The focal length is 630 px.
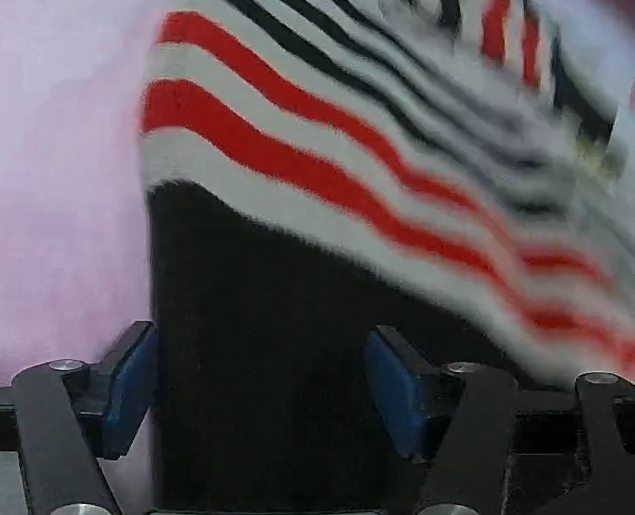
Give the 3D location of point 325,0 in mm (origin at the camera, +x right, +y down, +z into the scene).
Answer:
(5, -119, 275)

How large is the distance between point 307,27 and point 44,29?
0.401 ft

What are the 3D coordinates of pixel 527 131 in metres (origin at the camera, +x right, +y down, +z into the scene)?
(0.135, -0.077, 0.377)

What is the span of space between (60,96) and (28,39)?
21mm

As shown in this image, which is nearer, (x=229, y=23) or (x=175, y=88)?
(x=175, y=88)

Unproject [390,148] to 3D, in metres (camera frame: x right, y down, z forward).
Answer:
(0.030, -0.044, 0.250)

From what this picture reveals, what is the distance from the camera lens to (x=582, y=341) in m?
0.288

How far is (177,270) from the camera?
6.11 inches

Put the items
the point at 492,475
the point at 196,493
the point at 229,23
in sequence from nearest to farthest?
the point at 492,475, the point at 196,493, the point at 229,23

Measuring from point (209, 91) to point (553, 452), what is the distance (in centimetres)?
14.6

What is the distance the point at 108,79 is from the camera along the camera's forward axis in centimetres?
16.8

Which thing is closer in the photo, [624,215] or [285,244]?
[285,244]

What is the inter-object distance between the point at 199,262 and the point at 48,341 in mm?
48

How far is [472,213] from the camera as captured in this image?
272mm

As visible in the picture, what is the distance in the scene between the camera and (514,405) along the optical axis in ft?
0.308

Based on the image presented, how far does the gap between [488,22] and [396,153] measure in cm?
22.8

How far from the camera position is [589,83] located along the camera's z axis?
575 millimetres

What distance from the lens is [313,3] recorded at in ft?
0.872

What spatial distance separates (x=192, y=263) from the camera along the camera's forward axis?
159 millimetres

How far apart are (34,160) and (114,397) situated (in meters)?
0.070

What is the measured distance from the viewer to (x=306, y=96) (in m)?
0.225

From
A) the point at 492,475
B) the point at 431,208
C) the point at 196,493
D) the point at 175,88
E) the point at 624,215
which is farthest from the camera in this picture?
the point at 624,215

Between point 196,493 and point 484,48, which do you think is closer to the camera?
point 196,493
